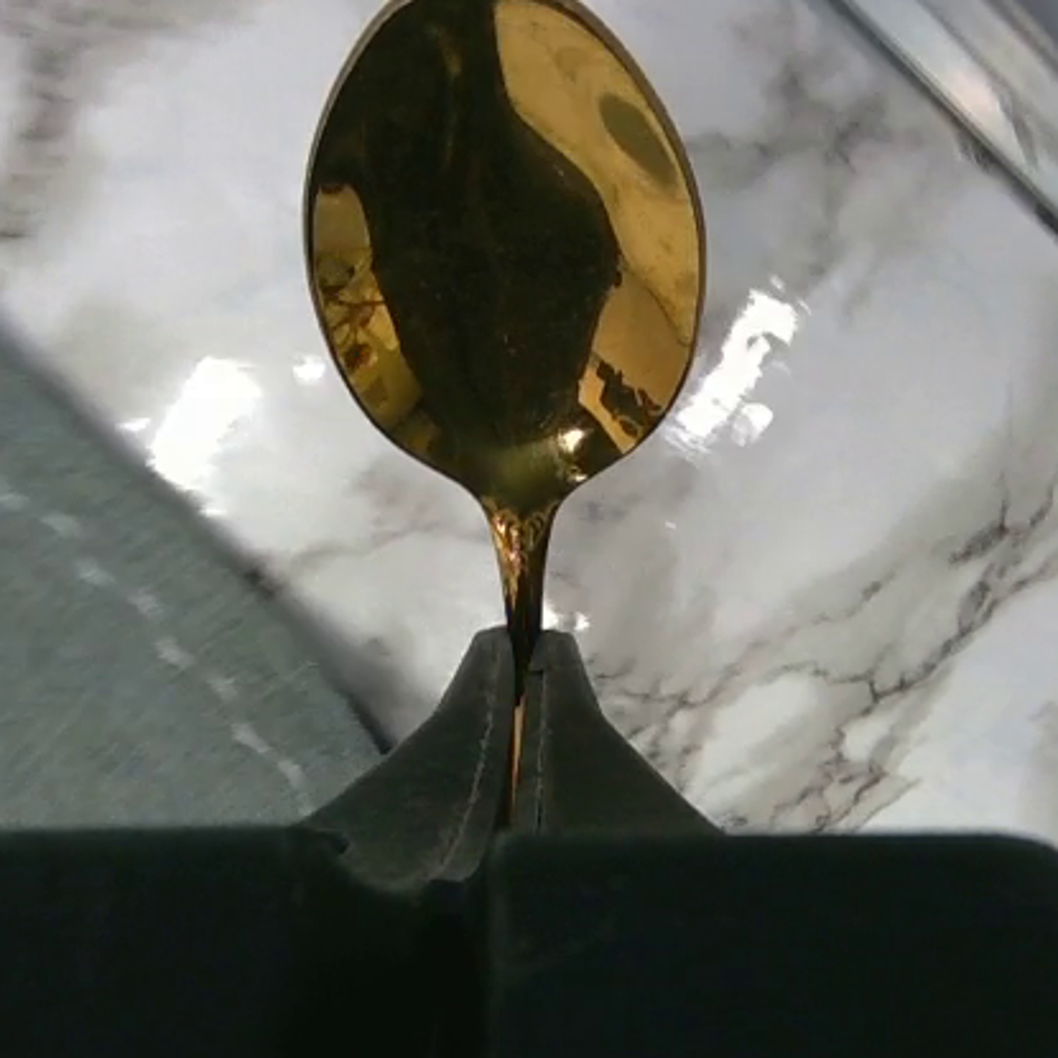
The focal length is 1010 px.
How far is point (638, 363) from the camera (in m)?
0.110
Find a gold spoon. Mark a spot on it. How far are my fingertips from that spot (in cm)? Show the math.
Where the fingertips would meet: at (529, 658), depth ≈ 14.9 cm
Gold spoon: at (503, 240), depth ≈ 10.0 cm
Forward = object depth - fingertip depth = 10.0 - 14.9 = -4.9 cm
Right of the fingertips ≈ -0.1 cm
Down from the fingertips ≈ -4.8 cm
Straight-line distance = √(forward² + right² + down²) = √((-4.9)² + (-0.1)² + (-4.8)²) = 6.9 cm
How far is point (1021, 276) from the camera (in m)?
0.204
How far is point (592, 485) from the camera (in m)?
0.212
